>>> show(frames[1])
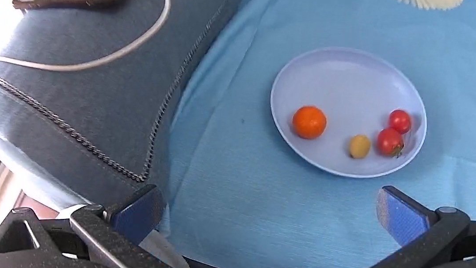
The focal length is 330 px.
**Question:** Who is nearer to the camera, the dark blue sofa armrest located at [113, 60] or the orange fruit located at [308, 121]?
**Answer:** dark blue sofa armrest

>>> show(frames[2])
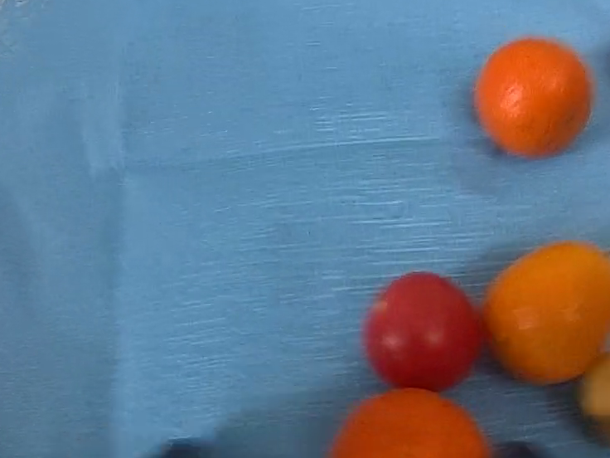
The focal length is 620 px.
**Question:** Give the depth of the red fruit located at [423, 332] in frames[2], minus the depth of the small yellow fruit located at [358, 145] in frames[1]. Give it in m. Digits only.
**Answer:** -0.21

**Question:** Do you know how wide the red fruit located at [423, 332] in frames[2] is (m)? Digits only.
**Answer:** 0.03

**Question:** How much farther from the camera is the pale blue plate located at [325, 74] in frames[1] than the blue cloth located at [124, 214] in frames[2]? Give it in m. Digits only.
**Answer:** 0.25

